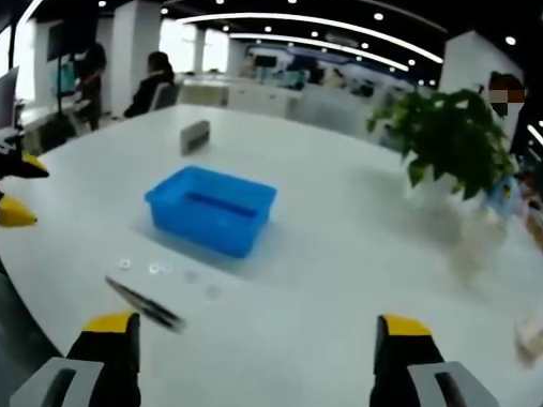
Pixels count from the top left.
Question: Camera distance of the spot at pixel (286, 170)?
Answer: Maybe 21.9 in.

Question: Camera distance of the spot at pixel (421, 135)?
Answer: Maybe 15.4 in.

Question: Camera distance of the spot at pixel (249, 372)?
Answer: Maybe 6.8 in.

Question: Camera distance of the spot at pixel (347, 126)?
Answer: Maybe 60.0 in.

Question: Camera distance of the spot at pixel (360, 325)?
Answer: Maybe 9.2 in.

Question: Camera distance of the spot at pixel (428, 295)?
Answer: Maybe 10.9 in.

